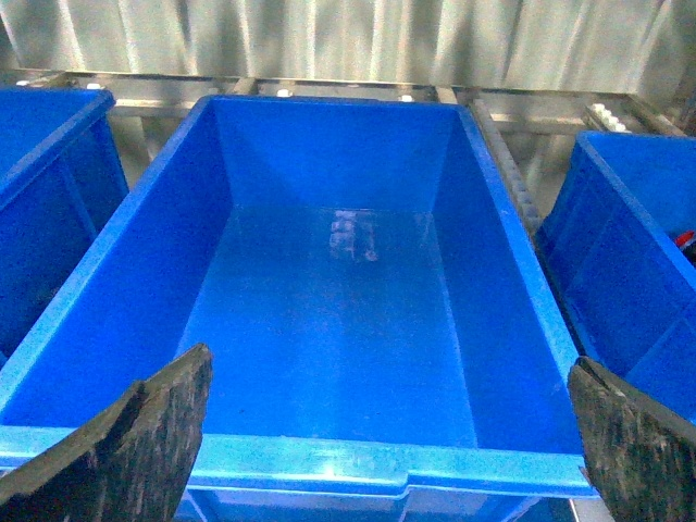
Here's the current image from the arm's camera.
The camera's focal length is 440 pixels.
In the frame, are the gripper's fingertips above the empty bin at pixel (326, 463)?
yes

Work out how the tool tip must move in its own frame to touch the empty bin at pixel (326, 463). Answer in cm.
1.9 cm left; 11.4 cm down; 5.4 cm forward

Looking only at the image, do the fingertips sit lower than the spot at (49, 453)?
no

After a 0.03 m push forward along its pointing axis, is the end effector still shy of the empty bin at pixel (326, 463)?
yes

